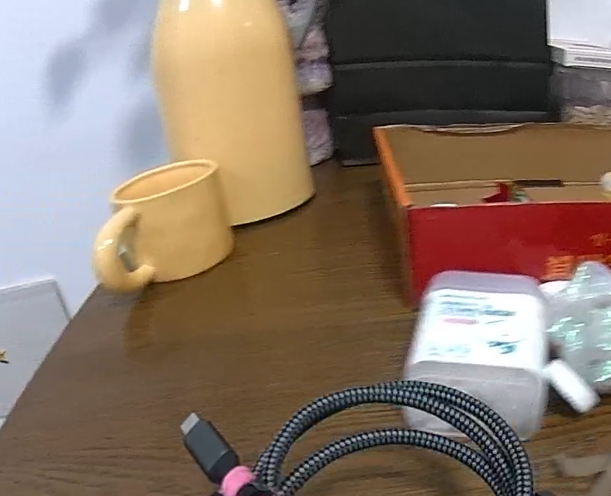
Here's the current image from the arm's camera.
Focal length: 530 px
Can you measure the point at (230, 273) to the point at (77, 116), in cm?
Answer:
51.9 centimeters.
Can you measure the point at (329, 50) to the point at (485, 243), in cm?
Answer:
38.6 centimeters.
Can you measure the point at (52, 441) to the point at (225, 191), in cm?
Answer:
27.9 centimeters.
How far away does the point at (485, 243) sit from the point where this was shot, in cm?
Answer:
29.8 centimeters.
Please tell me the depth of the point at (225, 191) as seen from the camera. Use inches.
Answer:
19.1 inches.
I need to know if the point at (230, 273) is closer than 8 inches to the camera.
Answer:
Nope.
